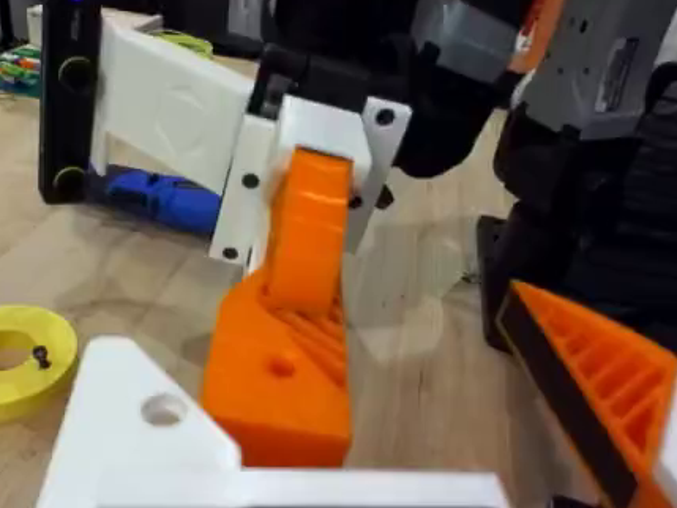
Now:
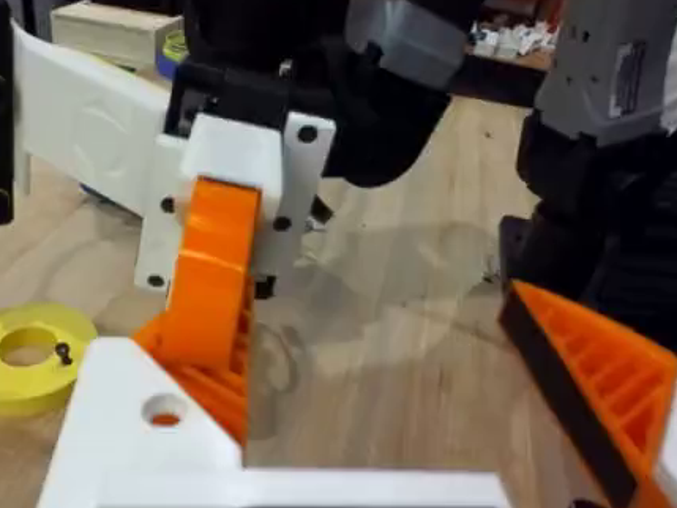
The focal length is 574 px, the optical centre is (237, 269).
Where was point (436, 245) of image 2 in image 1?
[416, 245]
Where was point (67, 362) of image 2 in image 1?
[44, 365]
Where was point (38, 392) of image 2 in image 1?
[15, 396]
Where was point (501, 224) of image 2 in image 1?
[478, 224]
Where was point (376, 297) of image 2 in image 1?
[356, 297]
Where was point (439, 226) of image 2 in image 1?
[418, 226]
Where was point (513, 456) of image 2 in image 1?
[492, 455]
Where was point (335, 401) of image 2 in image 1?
hidden
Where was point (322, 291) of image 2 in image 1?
hidden
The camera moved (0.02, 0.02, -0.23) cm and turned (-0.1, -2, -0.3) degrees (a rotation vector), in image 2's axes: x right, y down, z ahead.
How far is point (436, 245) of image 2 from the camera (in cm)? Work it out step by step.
Match in image 1: (416, 245)
Lens distortion: small
Without the rotation = (416, 245) rotated by (0.1, 2, 0.3) degrees = (438, 245)
Disparity in x = 438 - 436 = 2 px, too small to triangulate
Depth ≈ 53.8 cm
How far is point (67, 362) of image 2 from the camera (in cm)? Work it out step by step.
Match in image 1: (44, 365)
Lens distortion: small
Without the rotation = (44, 365) rotated by (0.1, 2, 0.3) degrees = (66, 362)
Disparity in x = 66 - 67 = -1 px, too small to triangulate
Depth ≈ 35.9 cm
